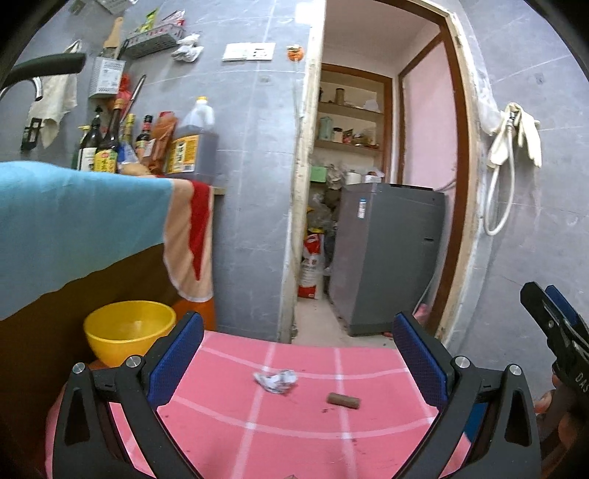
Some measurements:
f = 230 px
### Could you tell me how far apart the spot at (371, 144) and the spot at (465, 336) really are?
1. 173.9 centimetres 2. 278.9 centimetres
1. 173.9 centimetres

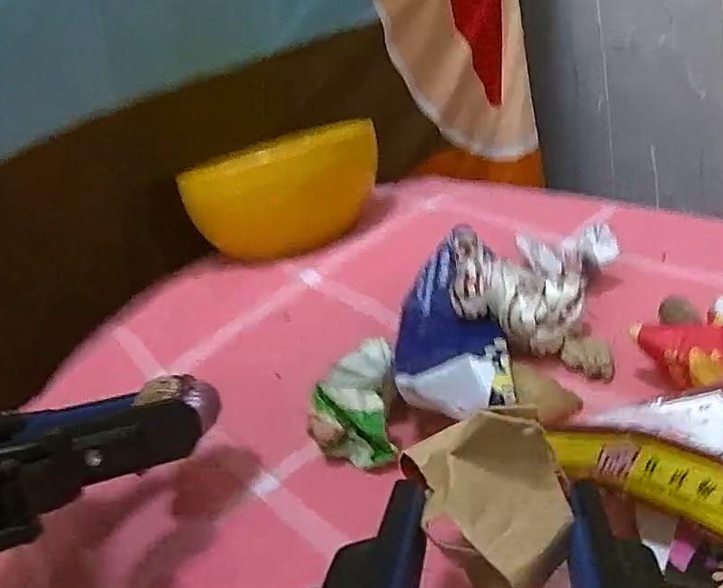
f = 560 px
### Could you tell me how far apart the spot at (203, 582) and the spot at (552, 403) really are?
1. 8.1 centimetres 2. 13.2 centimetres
2. 13.2 centimetres

